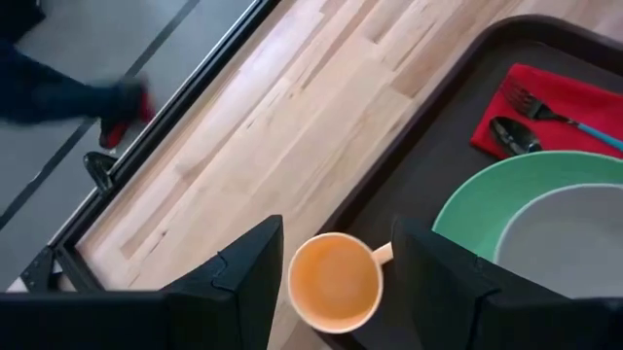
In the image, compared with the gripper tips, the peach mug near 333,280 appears lower.
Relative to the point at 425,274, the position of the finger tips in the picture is higher.
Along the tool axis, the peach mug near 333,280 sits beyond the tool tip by 6 inches.
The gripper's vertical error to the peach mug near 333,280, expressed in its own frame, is 5 inches down.
